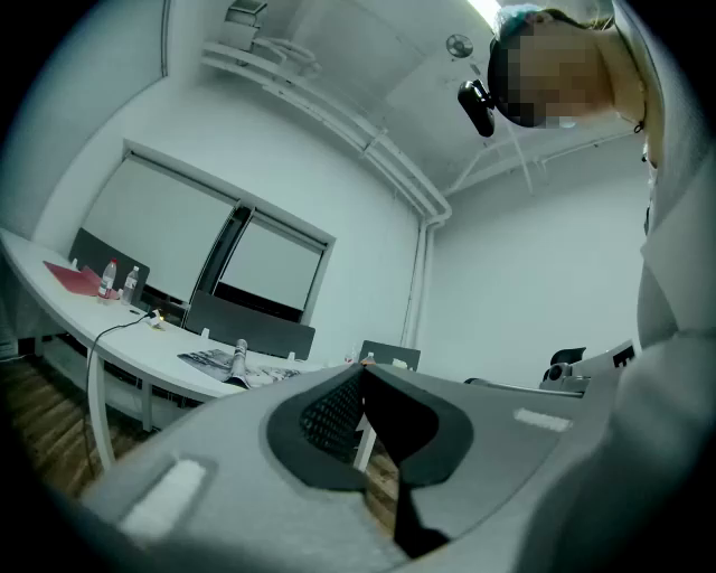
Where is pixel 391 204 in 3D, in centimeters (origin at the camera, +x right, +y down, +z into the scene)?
(37.8, -94.9, 188.7)

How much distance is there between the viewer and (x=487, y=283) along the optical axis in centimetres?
151.6

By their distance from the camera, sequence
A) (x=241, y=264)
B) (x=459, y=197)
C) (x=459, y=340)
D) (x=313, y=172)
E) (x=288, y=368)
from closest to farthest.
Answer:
(x=288, y=368)
(x=241, y=264)
(x=313, y=172)
(x=459, y=340)
(x=459, y=197)

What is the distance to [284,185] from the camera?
116.6 cm

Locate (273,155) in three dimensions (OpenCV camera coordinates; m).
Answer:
(-0.712, -1.073, 1.116)

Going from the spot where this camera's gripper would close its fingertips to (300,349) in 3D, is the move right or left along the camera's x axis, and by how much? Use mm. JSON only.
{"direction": "left", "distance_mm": 401}

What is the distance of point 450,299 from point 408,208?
127.6 centimetres

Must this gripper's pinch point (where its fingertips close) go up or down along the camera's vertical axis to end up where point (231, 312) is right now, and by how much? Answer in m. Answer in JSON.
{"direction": "down", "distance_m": 0.118}

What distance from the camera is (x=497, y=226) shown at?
159.8 cm

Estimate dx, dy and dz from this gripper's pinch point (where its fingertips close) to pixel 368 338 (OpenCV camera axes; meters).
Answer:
(0.078, 0.448, 1.386)

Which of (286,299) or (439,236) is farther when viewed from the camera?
(439,236)

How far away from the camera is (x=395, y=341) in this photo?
67.05 inches

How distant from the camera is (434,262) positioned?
2121 millimetres

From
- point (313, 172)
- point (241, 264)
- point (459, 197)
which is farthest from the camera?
point (459, 197)

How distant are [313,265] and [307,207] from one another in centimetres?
49.6

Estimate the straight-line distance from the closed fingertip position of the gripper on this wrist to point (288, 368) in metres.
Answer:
0.917

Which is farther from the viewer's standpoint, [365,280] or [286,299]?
[365,280]

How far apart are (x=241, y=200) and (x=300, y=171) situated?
0.548 m

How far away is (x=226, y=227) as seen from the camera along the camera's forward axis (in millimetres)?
1069

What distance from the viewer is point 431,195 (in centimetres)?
217.7

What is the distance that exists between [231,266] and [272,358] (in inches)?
28.64

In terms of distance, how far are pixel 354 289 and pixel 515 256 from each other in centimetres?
166.9

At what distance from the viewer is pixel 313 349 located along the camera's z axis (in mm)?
1178

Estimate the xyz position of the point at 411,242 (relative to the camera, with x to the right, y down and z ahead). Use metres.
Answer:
(0.649, -0.519, 2.031)

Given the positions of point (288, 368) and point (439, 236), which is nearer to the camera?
point (288, 368)

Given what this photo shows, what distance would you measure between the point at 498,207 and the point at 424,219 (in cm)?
97.7

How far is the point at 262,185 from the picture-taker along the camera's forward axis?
1.060 metres
